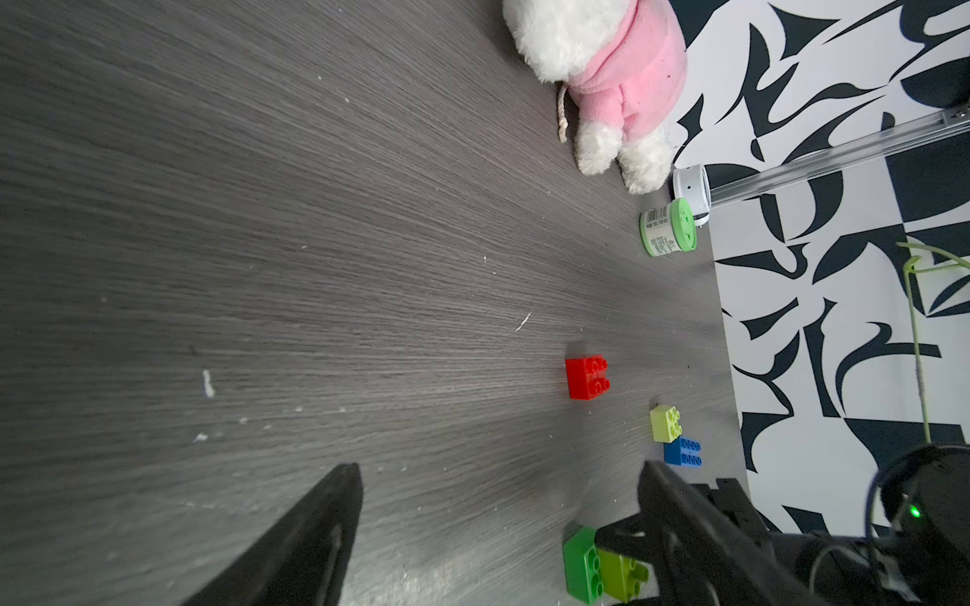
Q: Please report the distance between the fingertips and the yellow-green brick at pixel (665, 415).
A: 35.9 cm.
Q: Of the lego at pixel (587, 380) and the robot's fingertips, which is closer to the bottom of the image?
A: The robot's fingertips.
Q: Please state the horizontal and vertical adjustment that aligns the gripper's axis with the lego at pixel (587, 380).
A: Right 7.8 cm / down 10.0 cm.
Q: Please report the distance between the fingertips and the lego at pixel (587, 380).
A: 20.2 cm.
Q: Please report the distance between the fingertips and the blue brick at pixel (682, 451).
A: 39.6 cm.
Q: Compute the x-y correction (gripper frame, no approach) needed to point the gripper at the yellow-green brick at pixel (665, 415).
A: Right 19.5 cm / down 20.4 cm.
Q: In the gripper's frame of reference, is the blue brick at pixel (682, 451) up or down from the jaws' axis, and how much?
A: Down 24.9 cm.
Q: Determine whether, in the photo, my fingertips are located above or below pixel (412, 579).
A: Above.
